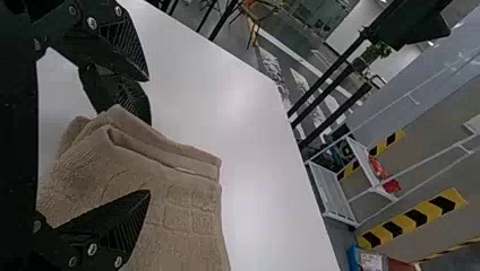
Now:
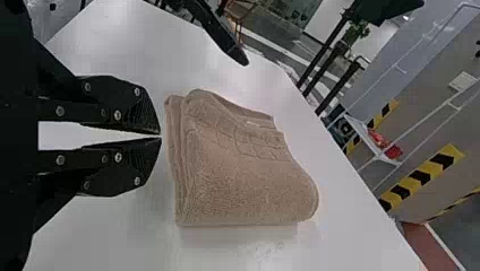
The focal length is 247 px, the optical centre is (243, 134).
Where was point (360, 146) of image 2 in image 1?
[358, 172]
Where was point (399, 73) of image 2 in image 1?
[410, 104]
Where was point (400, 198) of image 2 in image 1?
[391, 235]
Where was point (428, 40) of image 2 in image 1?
[451, 71]
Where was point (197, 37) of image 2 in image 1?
[175, 37]
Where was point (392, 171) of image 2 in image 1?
[387, 205]
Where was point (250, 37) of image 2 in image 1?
[267, 40]
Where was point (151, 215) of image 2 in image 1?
out of view
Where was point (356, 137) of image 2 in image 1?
[355, 161]
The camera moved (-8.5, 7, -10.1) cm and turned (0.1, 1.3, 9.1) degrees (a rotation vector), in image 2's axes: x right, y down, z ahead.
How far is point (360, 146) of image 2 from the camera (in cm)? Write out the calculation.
In image 1: (358, 172)
Lens distortion: small
With the camera's turn undone = (358, 172) rotated by (-0.1, -1.3, -9.1) degrees = (356, 154)
Shift in y = 154 - 146 = 8 px, too small to triangulate
Estimated depth: about 235.3 cm
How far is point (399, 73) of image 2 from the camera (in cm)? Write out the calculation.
In image 1: (410, 104)
Lens distortion: small
With the camera's turn undone = (410, 104) rotated by (-0.1, -1.3, -9.1) degrees = (395, 80)
Shift in y = 80 - 73 = 7 px, too small to triangulate
Estimated depth: about 218.5 cm
